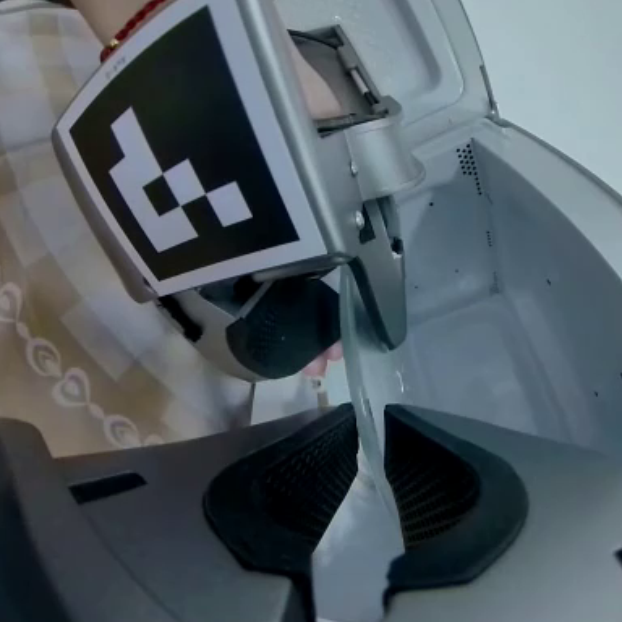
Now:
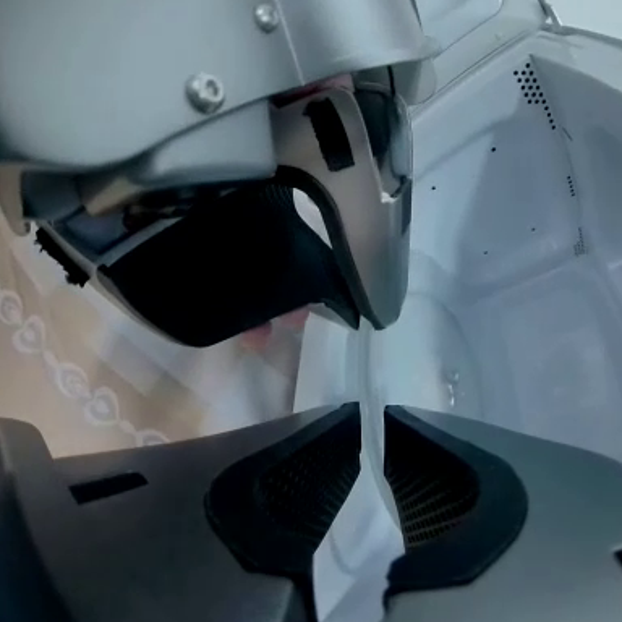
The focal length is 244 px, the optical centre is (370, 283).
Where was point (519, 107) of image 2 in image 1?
[455, 176]
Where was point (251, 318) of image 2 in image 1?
moved
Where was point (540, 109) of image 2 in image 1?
[471, 179]
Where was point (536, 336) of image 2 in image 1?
[456, 360]
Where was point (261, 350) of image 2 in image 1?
hidden
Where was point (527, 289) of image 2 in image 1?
[449, 320]
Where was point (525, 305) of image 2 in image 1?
[447, 334]
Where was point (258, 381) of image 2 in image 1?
[218, 377]
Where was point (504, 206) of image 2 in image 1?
[435, 249]
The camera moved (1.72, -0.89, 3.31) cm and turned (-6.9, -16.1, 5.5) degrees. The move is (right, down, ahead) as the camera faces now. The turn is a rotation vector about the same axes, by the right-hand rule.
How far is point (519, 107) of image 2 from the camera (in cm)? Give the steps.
In image 1: (455, 176)
Lens distortion: too large to triangulate
Depth by eye ≈ 13.6 cm
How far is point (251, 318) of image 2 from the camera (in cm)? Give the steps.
In image 1: it moved, so can't triangulate
Depth by eye ≈ 10.2 cm
